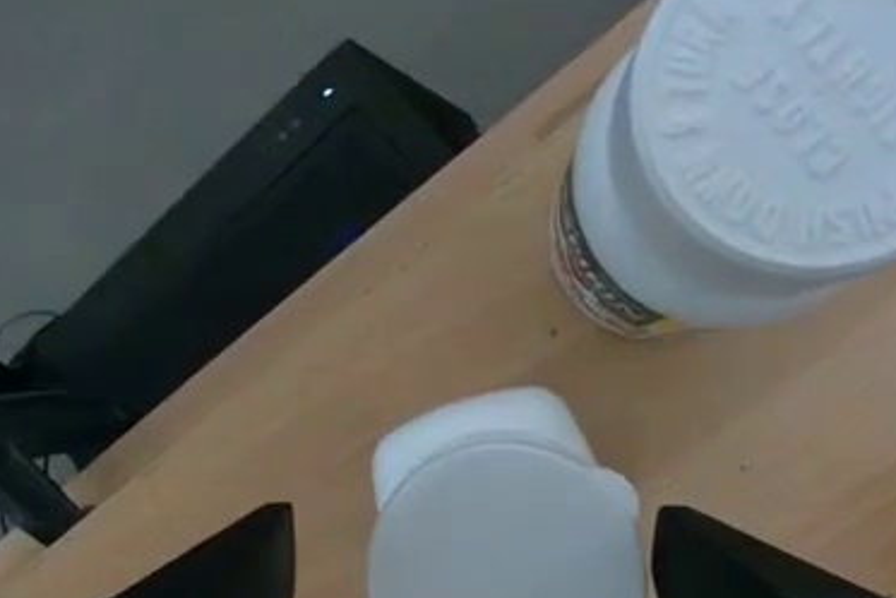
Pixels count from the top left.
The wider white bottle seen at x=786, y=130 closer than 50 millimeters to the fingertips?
No.

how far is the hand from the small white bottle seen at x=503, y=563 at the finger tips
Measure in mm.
6 millimeters.

